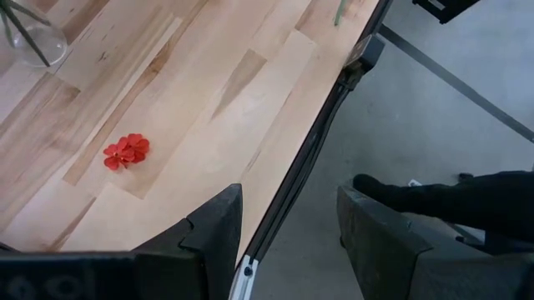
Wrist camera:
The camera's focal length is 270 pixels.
> sideways + vertical offset from gripper axis to the stem seen at column 39, row 54
Report lengths in centimetres.
left by 28 cm and up by 6 cm
> Would you say the vase is less than 66 cm from the gripper's fingertips?
yes
> Need the left-right offset of the stray red bloom seen at column 127, row 152 wrt the fingertips. Report lengths in centimetres.
left by 18 cm
